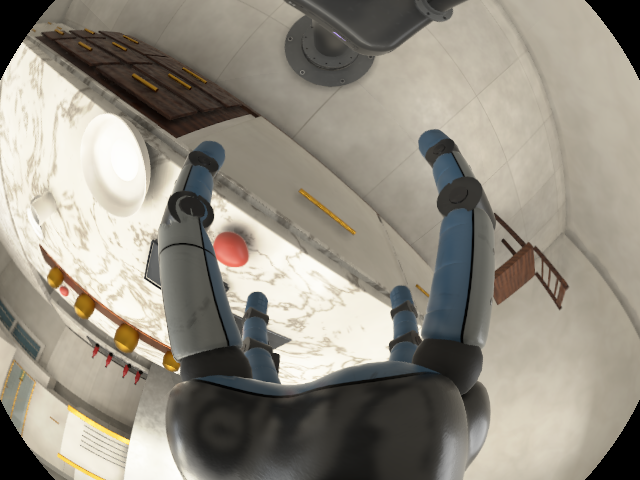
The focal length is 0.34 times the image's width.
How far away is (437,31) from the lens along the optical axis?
27.35 inches

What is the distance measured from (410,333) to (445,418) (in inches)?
4.39

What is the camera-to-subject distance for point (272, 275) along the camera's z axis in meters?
0.484

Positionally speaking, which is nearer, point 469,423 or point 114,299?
point 469,423

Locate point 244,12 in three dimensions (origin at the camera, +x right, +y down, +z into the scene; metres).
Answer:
(-0.417, -1.257, 0.654)

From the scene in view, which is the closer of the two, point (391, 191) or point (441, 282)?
point (441, 282)

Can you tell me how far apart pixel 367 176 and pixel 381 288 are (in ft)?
2.986

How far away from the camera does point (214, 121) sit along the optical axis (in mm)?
647

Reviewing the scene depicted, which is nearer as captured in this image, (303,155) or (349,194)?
(303,155)

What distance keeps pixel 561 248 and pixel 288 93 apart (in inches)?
135.68

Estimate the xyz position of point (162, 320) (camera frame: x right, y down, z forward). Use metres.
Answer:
(-0.627, 0.320, 0.656)

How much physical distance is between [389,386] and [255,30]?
1.413 m

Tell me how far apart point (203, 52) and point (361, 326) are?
1.584m

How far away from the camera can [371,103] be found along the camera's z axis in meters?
1.025

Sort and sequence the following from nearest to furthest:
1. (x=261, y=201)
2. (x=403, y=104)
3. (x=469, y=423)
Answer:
(x=469, y=423) → (x=261, y=201) → (x=403, y=104)

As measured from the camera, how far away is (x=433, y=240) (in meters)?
1.611

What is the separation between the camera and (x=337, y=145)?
1.183 metres

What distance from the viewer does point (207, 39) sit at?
0.730 meters

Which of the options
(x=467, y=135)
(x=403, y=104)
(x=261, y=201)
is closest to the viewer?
(x=261, y=201)

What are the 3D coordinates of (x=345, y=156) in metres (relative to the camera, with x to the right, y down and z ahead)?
(0.153, -0.502, 1.224)

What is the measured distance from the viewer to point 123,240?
419mm

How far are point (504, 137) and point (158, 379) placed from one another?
3.645 metres

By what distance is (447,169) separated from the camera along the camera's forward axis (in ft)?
0.225
